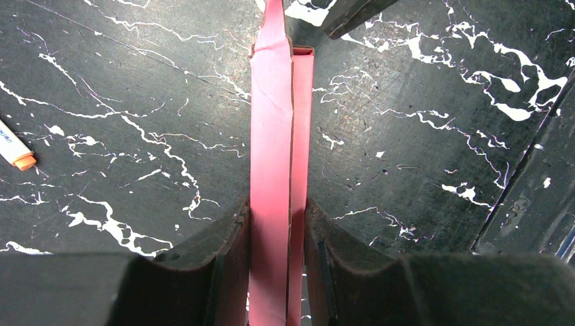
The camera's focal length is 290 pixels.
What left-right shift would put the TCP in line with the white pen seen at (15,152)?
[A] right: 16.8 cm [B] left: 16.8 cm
[B]
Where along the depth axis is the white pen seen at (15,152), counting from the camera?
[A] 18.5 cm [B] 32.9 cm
[A]
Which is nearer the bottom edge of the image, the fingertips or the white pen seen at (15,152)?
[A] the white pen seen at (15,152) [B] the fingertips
[B]
